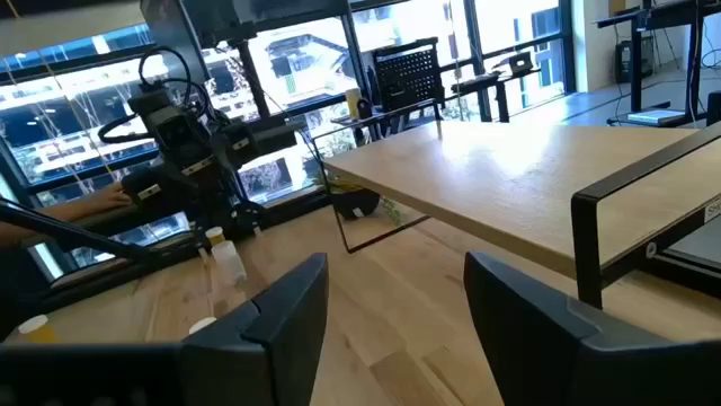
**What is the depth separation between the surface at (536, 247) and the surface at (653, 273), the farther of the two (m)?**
0.174

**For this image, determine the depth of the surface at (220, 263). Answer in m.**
0.547

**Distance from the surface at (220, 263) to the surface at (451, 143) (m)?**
0.377

